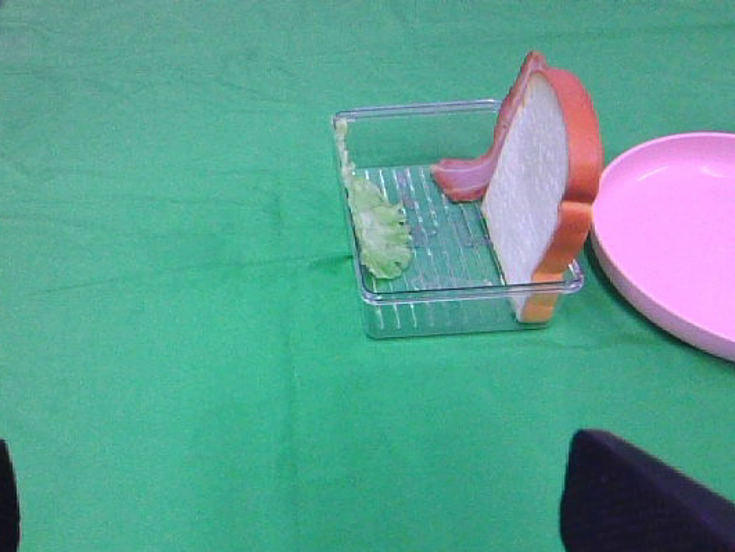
Should you shift left or right to be lined up with the green cloth located at 114,290?
(A) right (B) left
Answer:
(B)
Robot, how far forward along the approach axis is the green cloth located at 114,290 from your fingertips?
(A) 14 inches (B) 7 inches
Answer:
(A)
